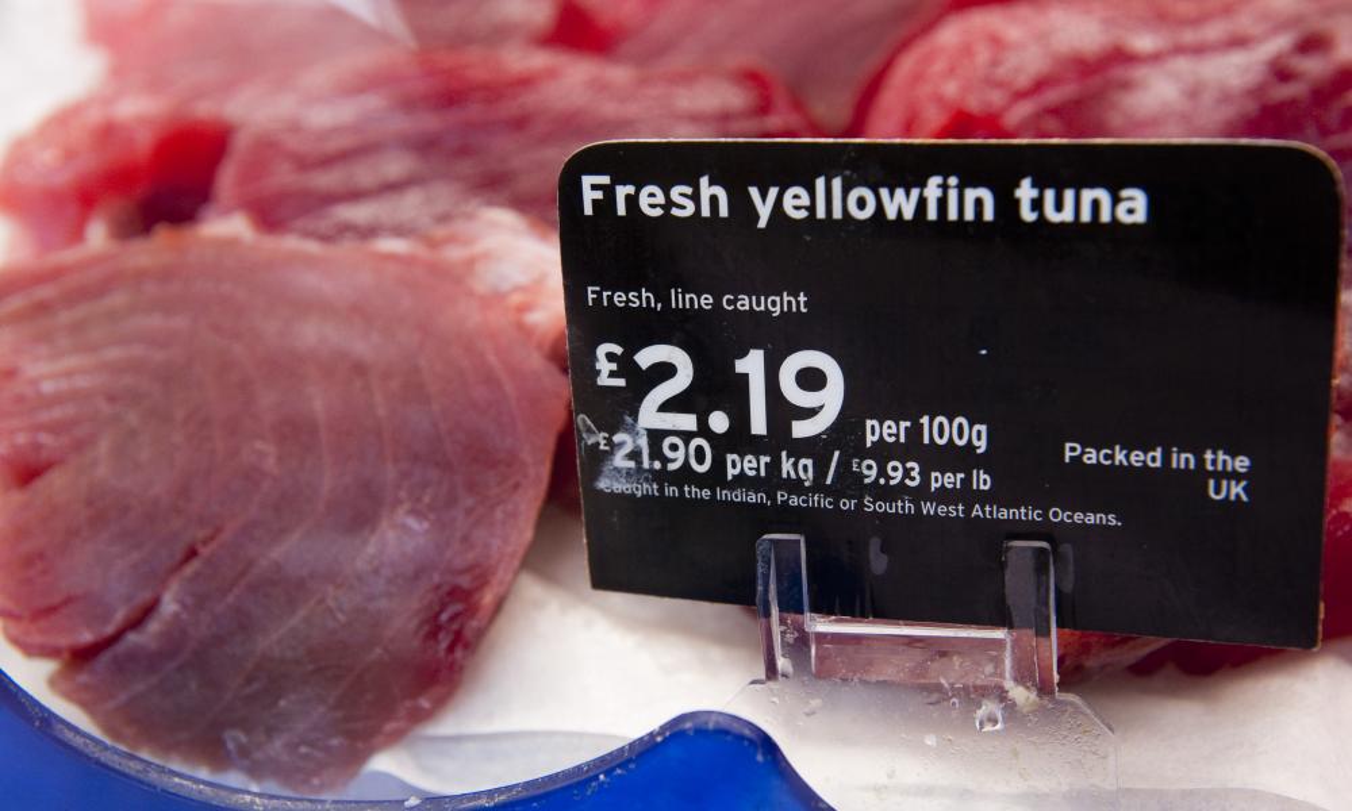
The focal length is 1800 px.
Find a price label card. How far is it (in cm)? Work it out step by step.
Position in the image: (960, 375)
Endpoints: (571, 342), (1328, 402)
Span in the image = √((1328 − 571)² + (402 − 342)²) = 759 px
True span ≈ 10.4 cm
Depth = focal length × true span / span in the image = 1800 × 10.4 / 759 = 24.7 cm
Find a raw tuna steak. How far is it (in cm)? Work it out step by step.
Position in the image: (468, 135)
Endpoints: (216, 180), (776, 87)
Span in the image = √((776 − 216)² + (180 − 87)²) = 568 px
True span ≈ 11.2 cm
Depth = focal length × true span / span in the image = 1800 × 11.2 / 568 = 35.5 cm
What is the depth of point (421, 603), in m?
0.300
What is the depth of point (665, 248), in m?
0.253
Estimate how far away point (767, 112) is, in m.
0.353
